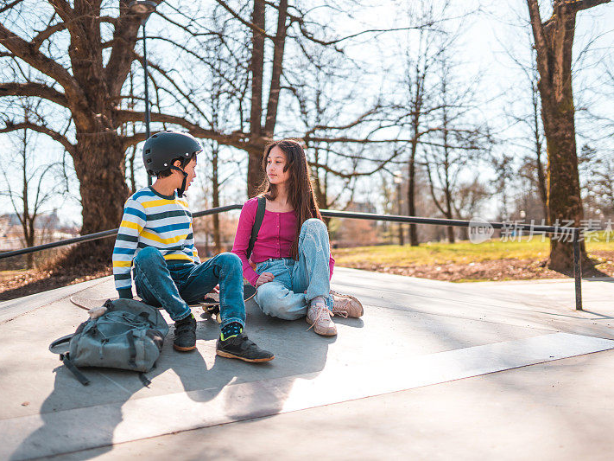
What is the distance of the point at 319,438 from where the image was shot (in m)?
1.80

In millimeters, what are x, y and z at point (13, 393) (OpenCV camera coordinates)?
(-1336, 739, 2133)

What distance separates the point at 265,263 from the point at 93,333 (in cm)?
132

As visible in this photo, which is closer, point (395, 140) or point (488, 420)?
point (488, 420)

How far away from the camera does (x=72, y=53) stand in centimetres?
847

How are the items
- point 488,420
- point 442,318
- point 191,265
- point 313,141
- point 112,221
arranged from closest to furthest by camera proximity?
point 488,420 < point 191,265 < point 442,318 < point 112,221 < point 313,141

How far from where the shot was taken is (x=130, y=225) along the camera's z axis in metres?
2.74

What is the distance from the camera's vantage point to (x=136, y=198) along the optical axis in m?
2.83

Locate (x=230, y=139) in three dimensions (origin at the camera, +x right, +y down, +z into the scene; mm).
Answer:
(-1505, -1777, 9119)

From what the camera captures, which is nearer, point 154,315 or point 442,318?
point 154,315

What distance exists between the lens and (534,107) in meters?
17.9

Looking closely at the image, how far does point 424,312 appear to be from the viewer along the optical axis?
3.72m

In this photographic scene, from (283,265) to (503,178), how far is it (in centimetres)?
893

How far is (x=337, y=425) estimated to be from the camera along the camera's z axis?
1.92 meters

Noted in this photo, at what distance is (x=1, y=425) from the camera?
1.86 m

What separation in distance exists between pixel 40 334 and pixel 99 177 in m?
6.23

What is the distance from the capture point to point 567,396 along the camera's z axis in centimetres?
212

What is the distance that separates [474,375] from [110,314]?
1987 mm

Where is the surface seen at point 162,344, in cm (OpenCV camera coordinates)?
(-79, 63, 257)

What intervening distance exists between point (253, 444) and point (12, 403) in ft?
3.66

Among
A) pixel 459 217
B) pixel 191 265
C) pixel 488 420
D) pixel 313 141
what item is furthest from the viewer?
pixel 459 217

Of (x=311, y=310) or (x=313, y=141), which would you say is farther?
(x=313, y=141)

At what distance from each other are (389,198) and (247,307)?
114 ft
